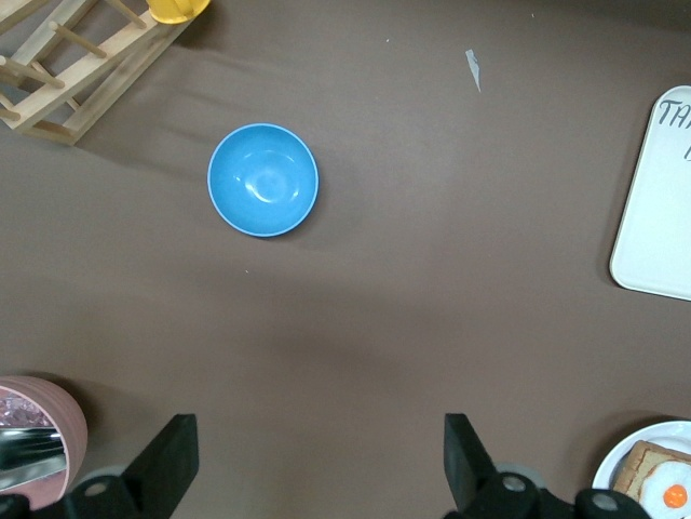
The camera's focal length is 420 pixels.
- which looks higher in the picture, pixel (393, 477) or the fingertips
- The fingertips
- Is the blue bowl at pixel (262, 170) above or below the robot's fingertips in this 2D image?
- Above
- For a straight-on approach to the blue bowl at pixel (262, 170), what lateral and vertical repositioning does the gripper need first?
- Left by 10.0 cm, then up by 14.9 cm
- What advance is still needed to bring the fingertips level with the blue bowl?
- 38.6 cm
